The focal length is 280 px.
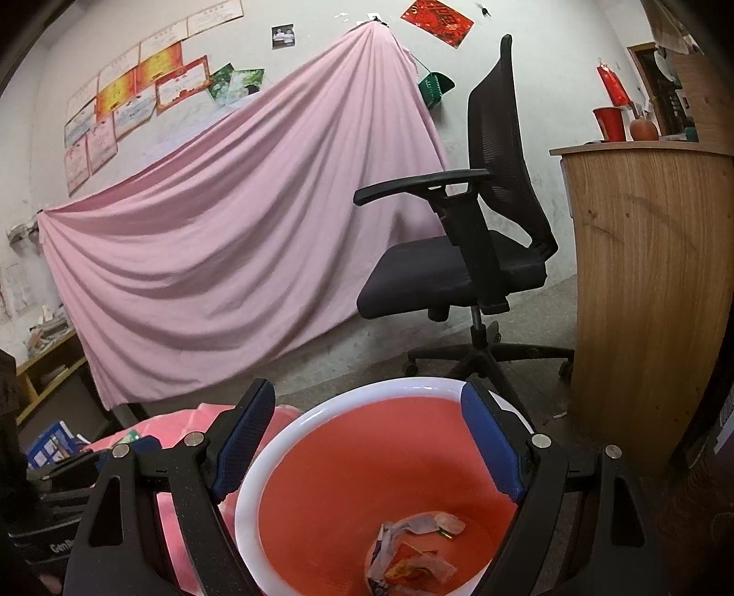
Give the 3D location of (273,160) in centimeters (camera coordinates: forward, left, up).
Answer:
(90.4, 33.5, 53.6)

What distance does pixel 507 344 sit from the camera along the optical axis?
78.5cm

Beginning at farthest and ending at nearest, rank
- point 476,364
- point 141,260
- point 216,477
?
point 141,260
point 476,364
point 216,477

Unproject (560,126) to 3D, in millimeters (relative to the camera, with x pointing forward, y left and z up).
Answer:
(1062, -1119, 1024)

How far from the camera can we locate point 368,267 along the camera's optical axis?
1060mm

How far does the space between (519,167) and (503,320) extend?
923mm

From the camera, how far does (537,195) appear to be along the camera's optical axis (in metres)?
1.151

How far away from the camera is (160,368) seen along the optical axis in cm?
96.0

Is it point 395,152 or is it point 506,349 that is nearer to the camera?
point 506,349

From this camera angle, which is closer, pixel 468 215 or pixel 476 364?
pixel 468 215

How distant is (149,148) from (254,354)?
101.9 cm

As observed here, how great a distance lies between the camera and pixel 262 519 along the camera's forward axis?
198 mm

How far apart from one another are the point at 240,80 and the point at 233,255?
0.759 m

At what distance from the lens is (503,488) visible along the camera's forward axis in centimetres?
6.3

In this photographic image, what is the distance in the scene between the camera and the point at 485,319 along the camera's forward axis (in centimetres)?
125.0

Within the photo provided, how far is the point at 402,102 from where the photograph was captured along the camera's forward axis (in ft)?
2.920

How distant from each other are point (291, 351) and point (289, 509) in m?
0.882
